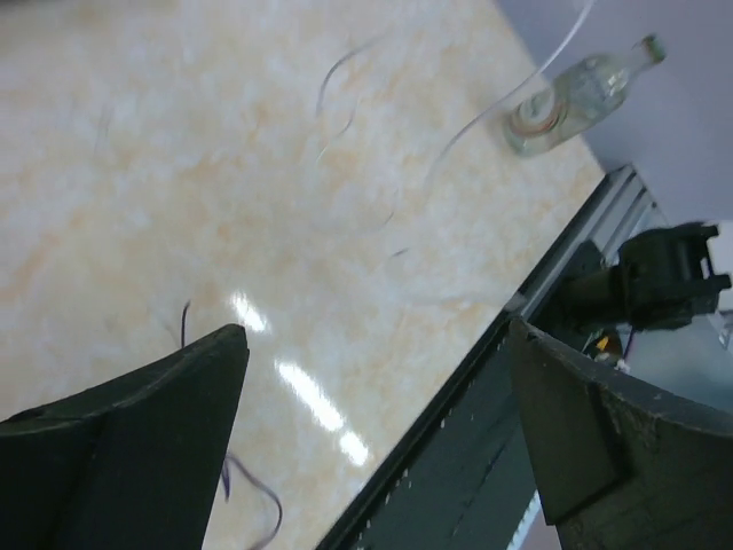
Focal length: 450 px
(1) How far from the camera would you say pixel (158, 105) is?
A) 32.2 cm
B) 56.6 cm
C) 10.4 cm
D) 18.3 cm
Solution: A
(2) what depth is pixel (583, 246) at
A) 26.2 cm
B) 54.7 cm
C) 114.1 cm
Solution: B
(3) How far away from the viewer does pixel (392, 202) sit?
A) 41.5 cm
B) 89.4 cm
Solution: A
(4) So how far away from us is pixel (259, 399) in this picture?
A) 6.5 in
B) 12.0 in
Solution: B
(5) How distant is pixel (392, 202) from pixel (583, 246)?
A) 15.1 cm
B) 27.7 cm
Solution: B
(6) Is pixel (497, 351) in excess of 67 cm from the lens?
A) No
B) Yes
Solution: A
